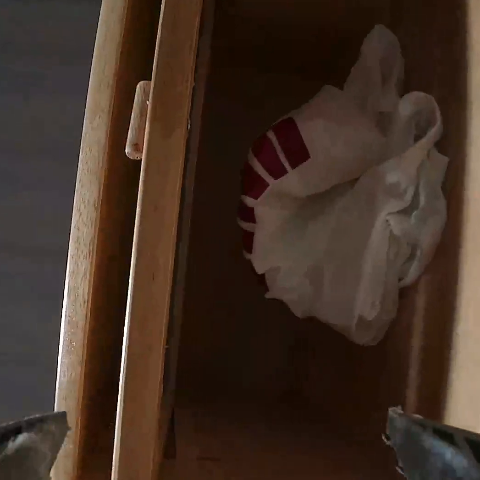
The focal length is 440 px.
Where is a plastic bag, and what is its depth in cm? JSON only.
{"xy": [342, 210], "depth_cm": 30.2}
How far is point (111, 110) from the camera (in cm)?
21.7
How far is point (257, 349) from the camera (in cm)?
51.4
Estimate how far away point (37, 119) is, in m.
0.97
